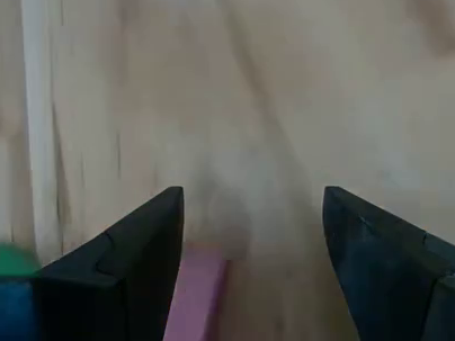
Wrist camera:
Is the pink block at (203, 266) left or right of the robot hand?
Hmm, left.
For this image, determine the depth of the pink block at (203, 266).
That's 11.7 cm.
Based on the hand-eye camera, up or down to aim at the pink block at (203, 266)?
Down, as the camera sees it.
